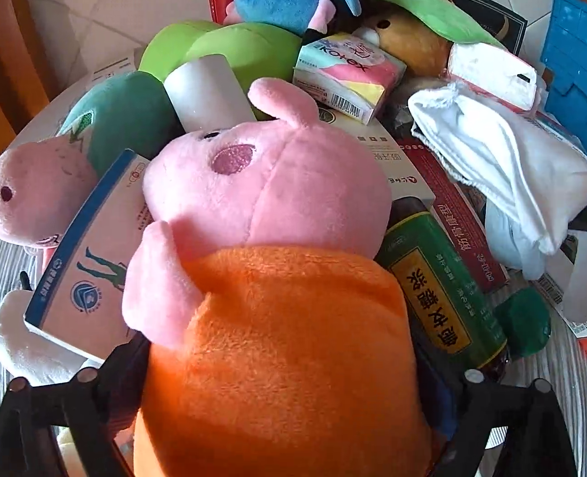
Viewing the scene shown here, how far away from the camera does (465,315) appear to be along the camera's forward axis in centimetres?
11.1

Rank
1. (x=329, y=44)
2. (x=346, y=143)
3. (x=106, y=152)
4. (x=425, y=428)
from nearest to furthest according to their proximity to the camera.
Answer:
(x=425, y=428) < (x=346, y=143) < (x=106, y=152) < (x=329, y=44)

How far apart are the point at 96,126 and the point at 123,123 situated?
0.066 ft

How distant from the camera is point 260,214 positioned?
3.41 inches

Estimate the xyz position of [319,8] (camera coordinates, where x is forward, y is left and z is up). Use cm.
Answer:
(17.3, -2.4, 18.9)

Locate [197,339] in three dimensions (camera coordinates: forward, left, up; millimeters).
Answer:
(71, 26, -28)

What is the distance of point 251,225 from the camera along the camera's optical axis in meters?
0.086

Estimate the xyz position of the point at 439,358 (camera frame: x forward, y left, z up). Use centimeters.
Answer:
(7.7, -4.8, -3.9)

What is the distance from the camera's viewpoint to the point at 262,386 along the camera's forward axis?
61 millimetres

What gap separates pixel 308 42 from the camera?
192 mm

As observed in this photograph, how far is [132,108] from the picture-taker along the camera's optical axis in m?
0.154

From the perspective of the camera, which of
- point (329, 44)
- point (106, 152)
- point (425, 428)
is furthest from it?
point (329, 44)

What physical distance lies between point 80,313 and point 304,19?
257 mm

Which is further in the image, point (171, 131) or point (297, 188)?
point (171, 131)

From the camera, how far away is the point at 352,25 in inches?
8.48

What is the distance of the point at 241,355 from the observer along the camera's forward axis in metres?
0.066

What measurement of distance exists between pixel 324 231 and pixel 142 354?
0.073m

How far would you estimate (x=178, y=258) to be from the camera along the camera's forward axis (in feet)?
0.270

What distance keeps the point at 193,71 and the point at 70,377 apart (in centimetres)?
18.8

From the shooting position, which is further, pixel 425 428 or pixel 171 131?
pixel 171 131

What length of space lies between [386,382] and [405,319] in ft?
0.090

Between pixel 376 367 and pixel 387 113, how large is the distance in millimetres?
202

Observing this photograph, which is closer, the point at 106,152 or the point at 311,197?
the point at 311,197
